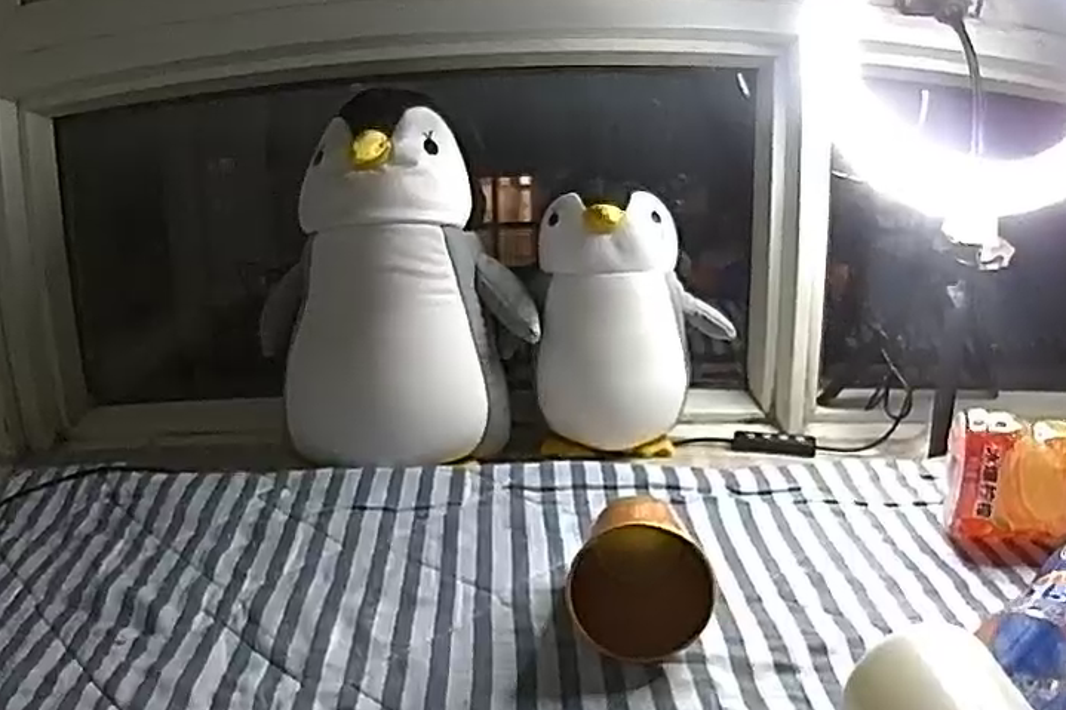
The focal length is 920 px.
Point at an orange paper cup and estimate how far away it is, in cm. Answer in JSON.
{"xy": [644, 577], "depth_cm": 46.0}
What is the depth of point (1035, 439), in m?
0.540
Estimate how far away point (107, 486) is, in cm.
65.7
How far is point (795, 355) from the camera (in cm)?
78.0
